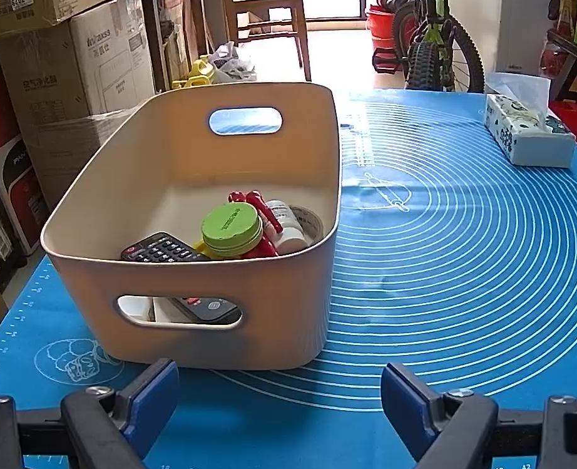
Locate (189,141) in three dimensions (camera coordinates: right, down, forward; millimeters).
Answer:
(-112, -106, 516)

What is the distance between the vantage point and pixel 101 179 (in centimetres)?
37.7

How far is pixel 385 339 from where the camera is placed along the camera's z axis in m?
0.34

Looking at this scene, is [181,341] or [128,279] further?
[181,341]

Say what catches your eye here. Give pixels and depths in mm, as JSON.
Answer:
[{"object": "black remote", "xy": [159, 247], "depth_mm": 400}, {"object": "blue mat", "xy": [469, 249], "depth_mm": 424}, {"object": "green-lidded jar", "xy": [232, 223], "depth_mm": 368}, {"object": "beige plastic bin", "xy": [281, 142], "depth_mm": 512}, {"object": "tissue box", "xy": [525, 134], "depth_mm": 520}, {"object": "white bottle", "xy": [288, 227], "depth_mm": 404}]

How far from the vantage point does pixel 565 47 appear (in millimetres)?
1145

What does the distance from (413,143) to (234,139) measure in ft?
0.80

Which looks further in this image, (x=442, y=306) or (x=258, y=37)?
(x=258, y=37)

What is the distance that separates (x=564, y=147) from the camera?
0.52 metres

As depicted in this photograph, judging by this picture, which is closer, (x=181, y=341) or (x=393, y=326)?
(x=181, y=341)

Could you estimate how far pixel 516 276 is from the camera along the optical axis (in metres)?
0.39

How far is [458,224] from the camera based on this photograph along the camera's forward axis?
45.7cm

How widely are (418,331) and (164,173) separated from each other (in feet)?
1.05

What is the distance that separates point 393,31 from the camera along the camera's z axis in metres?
1.79

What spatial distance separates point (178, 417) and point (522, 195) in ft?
1.43

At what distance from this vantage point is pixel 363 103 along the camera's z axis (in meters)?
0.73

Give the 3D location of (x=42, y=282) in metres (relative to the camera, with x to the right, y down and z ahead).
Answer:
(-0.245, 0.046, 0.419)

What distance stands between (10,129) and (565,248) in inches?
48.84
